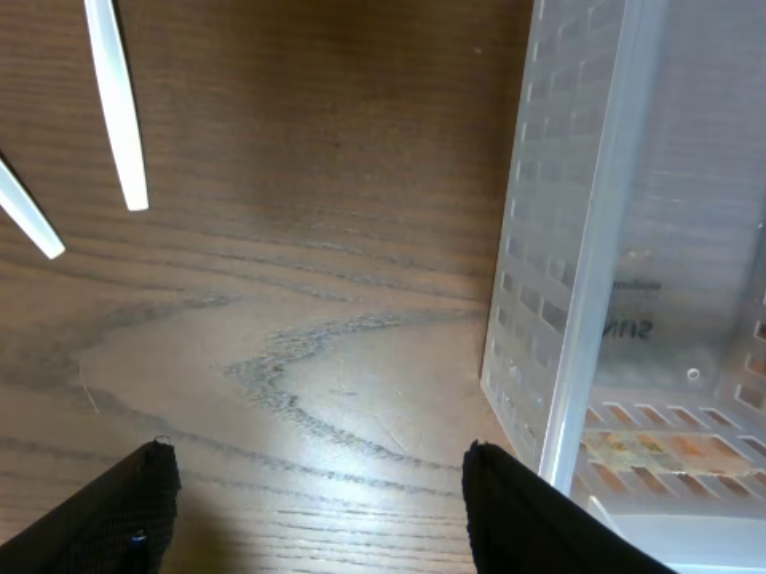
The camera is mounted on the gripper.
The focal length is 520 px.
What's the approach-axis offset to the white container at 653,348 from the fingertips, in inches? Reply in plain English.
For the fingertips to be even with the white container at 653,348, the arm must advance 4.4 inches.
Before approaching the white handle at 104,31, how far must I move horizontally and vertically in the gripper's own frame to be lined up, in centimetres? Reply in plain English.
Aligning the claw with the white handle at 104,31 in gripper coordinates takes 7.5 centimetres left and 7.4 centimetres up.
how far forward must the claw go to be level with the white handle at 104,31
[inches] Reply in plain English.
The white handle at 104,31 lies ahead of the gripper tips, along the gripper axis, by 5.3 inches.
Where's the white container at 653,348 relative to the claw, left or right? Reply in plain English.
The white container at 653,348 is positioned to the gripper's right.
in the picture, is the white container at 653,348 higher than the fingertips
Yes.
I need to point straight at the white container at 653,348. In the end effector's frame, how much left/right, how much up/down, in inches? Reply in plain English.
In the tool frame, pointing the fingers straight at the white container at 653,348 calls for a shift of 5.6 inches right and 1.8 inches down.
